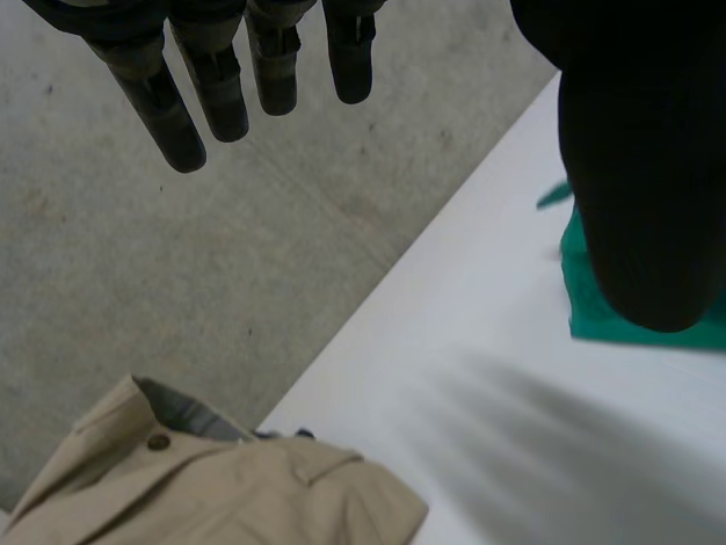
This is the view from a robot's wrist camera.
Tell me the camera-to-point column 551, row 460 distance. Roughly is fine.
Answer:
Approximately 25 cm.
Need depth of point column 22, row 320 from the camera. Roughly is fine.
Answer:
Approximately 57 cm.
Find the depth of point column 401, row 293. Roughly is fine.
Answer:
Approximately 59 cm.
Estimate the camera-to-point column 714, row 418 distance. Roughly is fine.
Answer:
Approximately 20 cm.
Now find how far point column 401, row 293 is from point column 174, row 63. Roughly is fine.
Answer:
Approximately 43 cm.
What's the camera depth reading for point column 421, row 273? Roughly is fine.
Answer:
Approximately 59 cm.
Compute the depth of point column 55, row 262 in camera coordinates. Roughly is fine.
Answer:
Approximately 58 cm.
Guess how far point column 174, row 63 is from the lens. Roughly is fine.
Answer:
Approximately 60 cm.
